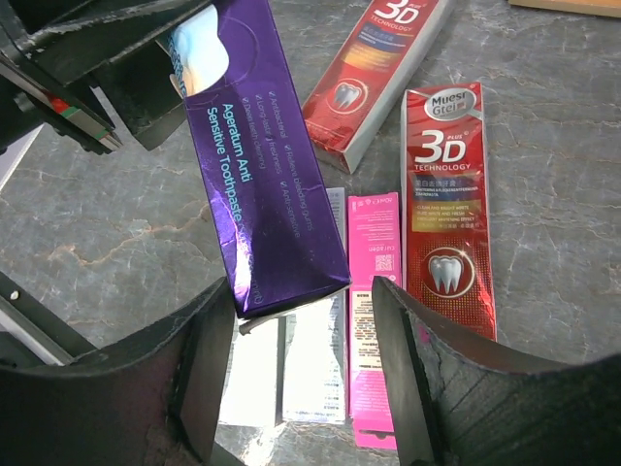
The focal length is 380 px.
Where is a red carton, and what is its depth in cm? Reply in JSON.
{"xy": [444, 228], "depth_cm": 26.3}
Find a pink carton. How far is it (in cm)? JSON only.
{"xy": [374, 242], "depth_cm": 27.9}
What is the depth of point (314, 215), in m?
0.131
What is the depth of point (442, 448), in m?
0.075
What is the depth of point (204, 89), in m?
0.142
